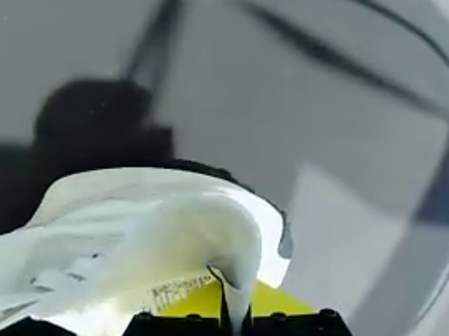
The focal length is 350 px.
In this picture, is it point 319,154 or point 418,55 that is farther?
point 418,55

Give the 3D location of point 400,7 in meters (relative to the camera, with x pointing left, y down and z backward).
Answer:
(-0.142, -0.129, -0.237)

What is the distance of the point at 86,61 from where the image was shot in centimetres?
16.6

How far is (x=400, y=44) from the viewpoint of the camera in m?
0.242

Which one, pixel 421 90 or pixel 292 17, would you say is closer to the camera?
pixel 292 17

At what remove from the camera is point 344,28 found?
0.220 meters

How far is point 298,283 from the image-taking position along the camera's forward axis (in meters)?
0.237

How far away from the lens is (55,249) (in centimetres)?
13.5

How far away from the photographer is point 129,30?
0.171 m

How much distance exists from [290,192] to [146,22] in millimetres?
135

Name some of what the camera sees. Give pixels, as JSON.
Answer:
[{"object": "white tongue", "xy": [148, 227]}]

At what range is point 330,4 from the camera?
0.213 m

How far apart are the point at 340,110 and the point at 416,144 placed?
0.092 metres

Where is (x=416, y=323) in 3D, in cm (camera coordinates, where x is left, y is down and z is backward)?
(-20.5, 17.1, -31.1)

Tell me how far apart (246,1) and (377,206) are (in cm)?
17.9

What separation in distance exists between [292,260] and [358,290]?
0.081 meters

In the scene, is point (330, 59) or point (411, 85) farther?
point (411, 85)

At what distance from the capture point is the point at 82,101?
0.168 metres
